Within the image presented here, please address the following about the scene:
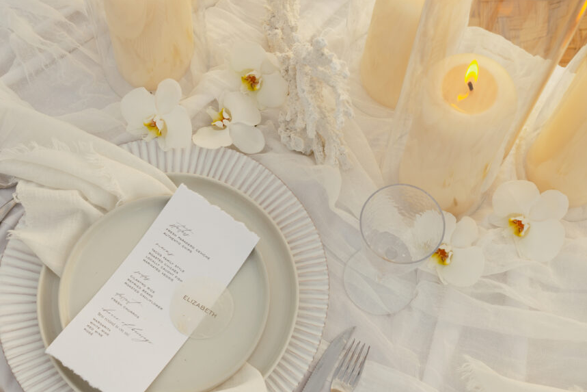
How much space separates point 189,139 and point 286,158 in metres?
0.13

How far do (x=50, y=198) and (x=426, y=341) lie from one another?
1.58ft

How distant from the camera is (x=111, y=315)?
2.02ft

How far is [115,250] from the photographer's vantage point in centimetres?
65

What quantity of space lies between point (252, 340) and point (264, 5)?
0.51 m

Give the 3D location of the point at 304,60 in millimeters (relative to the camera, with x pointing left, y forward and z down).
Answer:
(-12, 639, -153)

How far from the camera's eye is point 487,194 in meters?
0.77

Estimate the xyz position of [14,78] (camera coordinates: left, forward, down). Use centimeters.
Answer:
(40, 81, -17)

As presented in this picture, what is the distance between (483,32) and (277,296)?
36 centimetres

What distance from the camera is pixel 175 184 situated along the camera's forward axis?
72 cm

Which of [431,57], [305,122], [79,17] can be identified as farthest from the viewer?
[79,17]

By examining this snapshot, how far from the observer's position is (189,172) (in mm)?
736

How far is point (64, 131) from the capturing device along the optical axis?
28.2 inches

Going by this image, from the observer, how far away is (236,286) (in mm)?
650

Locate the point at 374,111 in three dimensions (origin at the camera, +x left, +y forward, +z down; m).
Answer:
(-0.12, 0.82, -0.12)

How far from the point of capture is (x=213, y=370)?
24.0 inches

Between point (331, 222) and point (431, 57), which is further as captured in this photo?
point (331, 222)

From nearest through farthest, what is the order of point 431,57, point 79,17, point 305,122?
point 431,57
point 305,122
point 79,17

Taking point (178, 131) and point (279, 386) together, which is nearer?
point (279, 386)

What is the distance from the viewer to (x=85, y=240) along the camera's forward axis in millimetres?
646

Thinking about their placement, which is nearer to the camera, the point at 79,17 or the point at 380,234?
the point at 380,234

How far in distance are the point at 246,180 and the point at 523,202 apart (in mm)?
355

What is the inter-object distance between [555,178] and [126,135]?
58cm
